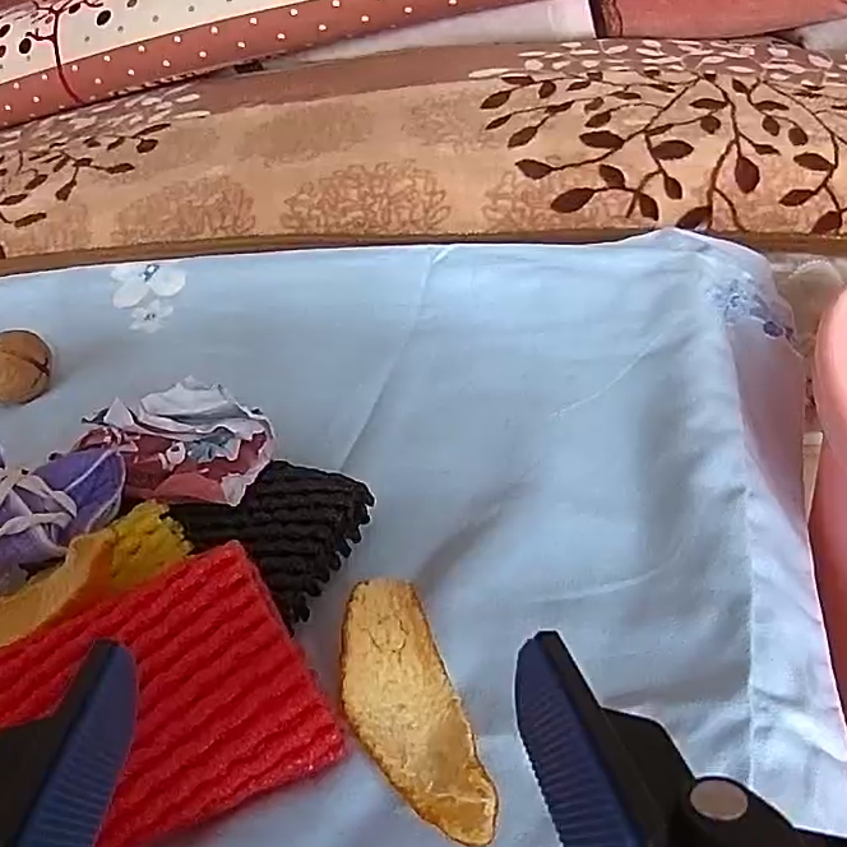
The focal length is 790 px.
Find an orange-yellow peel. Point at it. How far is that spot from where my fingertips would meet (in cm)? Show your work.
Where the fingertips would meet: pixel (337, 670), depth ≈ 12.9 cm
Orange-yellow peel: pixel (416, 711), depth ≈ 18.6 cm
Ahead = object depth - fingertip depth = 18.6 - 12.9 = 5.7 cm
Right of the fingertips ≈ 2.0 cm
Down from the fingertips ≈ 2.7 cm
Distance = √(ahead² + right² + down²) = √(5.7² + 2.0² + 2.7²) = 6.6 cm
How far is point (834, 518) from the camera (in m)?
0.212
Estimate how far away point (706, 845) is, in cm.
7.0
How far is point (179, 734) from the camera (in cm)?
17.3
